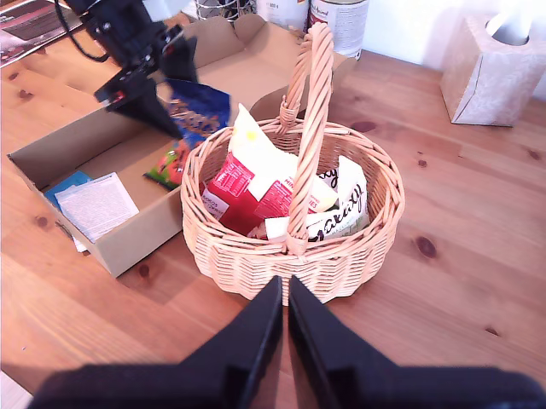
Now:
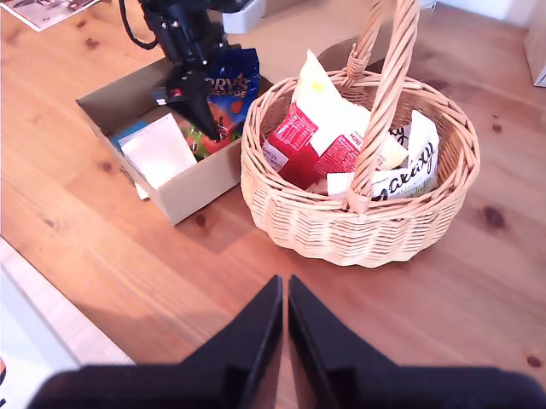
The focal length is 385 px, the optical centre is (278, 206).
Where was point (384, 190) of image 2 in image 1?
[320, 231]
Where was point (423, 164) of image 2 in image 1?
[353, 204]
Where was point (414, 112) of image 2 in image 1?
[340, 157]
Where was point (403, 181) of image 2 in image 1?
[337, 222]
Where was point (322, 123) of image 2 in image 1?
[257, 170]
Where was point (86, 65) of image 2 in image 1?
[19, 117]
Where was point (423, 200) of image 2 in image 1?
[356, 238]
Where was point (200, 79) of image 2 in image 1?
moved
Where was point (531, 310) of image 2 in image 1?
[466, 333]
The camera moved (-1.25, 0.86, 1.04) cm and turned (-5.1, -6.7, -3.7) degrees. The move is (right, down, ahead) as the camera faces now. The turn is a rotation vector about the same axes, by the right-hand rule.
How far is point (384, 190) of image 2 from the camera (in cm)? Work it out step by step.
In image 1: (320, 231)
Lens distortion: small
Without the rotation = (320, 231) rotated by (5.1, 6.7, 3.7) degrees = (366, 201)
Shift in x = 366 - 384 = -18 px
Pixels from centre = 366 - 278 = 88 px
Depth = (focal length · move right - pixels from centre · move ahead) / shift = (385 · (-1.25) - 88 · 1.04) / (-18) = (-481.25 - 91.52) / (-18) = -572.77 / (-18) = 31.8 cm
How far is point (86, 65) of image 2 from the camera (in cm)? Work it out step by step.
In image 1: (19, 117)
Lens distortion: small
Without the rotation = (19, 117) rotated by (5.1, 6.7, 3.7) degrees = (81, 73)
Shift in y = 73 - 65 = 8 px, too small to triangulate
Depth by eye ≈ 63.4 cm
